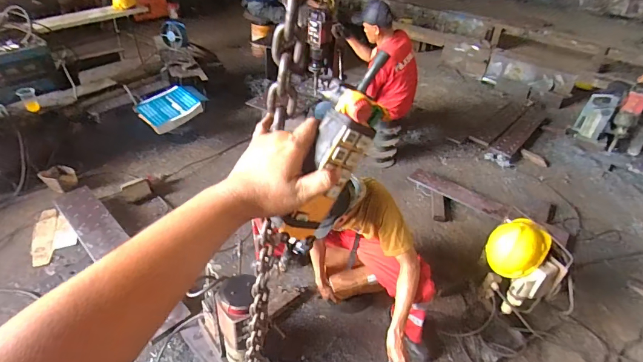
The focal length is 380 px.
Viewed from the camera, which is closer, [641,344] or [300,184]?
[300,184]

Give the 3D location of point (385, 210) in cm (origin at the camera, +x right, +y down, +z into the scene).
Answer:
(23.5, 10.8, 141.5)

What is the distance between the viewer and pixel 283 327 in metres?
1.885

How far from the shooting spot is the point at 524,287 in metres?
1.638

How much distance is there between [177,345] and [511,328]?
5.247 ft

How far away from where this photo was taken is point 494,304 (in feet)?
5.814

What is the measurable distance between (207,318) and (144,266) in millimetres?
1428

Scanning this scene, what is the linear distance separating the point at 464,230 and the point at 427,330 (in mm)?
870

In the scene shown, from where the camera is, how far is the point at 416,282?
4.768 ft

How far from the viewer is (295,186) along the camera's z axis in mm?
399

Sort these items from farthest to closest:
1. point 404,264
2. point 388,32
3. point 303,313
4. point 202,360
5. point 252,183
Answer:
point 388,32 → point 303,313 → point 202,360 → point 404,264 → point 252,183

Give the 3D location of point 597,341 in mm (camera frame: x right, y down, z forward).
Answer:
(1445, 841, 2009)

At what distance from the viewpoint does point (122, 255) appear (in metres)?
0.312

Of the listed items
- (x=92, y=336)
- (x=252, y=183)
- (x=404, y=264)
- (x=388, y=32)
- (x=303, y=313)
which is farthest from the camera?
(x=388, y=32)

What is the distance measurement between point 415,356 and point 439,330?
22.0 cm

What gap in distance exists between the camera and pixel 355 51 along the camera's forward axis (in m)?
2.817

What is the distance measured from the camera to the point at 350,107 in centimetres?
39.9

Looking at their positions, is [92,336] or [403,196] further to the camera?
[403,196]

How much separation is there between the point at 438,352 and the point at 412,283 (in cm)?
65.1

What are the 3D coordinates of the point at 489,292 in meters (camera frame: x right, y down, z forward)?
(0.778, 0.517, 1.779)

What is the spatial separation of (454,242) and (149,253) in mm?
2440

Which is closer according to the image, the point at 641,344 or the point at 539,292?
the point at 539,292

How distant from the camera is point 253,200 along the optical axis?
0.392m
